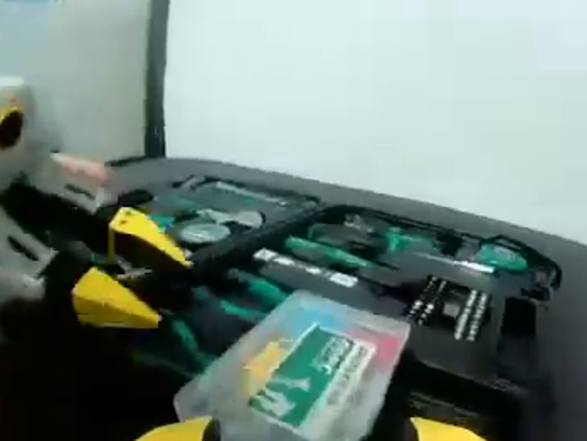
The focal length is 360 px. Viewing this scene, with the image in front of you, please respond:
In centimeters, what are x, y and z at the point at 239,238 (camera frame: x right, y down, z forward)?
(-5.4, 1.7, 35.6)

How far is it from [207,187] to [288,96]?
0.359 m

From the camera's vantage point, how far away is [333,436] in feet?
0.373

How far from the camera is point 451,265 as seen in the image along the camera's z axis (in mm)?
323

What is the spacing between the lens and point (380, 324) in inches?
7.13

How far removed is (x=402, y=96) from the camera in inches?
25.45

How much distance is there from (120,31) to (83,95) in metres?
0.232

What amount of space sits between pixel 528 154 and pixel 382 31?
369 mm

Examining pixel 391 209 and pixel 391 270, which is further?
pixel 391 209

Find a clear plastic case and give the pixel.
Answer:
(298, 389)

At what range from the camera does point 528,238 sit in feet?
1.561

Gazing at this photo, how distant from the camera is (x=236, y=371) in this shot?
5.83 inches

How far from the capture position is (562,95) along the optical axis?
46.1 cm

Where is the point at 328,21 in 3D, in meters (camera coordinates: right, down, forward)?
(0.069, -0.440, 0.691)

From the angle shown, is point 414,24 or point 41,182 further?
point 414,24

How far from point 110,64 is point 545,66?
111.4 centimetres

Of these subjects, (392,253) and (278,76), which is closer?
(392,253)

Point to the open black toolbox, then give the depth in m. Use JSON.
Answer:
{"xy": [486, 297], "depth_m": 0.262}

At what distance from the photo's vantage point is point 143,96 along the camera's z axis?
1.058 meters
